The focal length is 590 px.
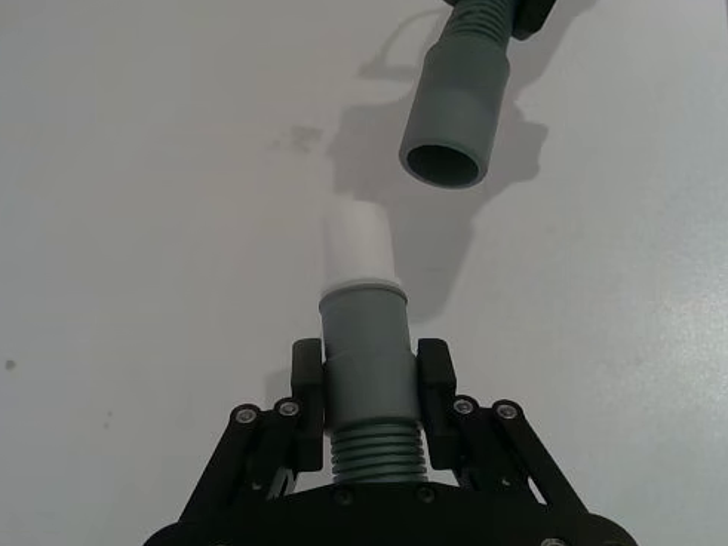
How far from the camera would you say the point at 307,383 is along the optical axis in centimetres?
15.3

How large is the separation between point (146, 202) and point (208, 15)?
0.139 meters

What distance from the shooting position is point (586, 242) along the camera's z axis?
25.3 centimetres

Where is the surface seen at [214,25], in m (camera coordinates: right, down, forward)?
(-0.092, -0.152, 0.360)

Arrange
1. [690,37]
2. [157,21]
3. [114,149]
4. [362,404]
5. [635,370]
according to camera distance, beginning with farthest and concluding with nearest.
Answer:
[157,21], [114,149], [690,37], [635,370], [362,404]

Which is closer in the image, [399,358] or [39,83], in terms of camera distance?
[399,358]

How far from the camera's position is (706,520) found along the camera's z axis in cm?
20.0

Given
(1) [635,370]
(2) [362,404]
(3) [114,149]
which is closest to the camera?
(2) [362,404]

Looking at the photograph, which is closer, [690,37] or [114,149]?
[690,37]

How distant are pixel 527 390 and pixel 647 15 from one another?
0.668 feet

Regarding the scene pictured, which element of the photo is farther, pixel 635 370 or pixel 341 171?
pixel 341 171

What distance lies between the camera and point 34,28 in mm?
386

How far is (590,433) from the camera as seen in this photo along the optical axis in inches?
8.60

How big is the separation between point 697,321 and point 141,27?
353 millimetres

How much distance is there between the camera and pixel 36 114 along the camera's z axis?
347mm

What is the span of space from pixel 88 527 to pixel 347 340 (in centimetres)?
15.2

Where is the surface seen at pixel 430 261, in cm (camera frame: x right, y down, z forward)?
(3.0, -0.5, 26.5)

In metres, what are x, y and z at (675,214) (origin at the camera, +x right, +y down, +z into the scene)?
(0.133, -0.025, 0.251)

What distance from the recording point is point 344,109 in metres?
0.314

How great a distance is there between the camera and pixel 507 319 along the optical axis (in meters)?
0.246

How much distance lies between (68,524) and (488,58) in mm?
238

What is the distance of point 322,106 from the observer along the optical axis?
0.317m
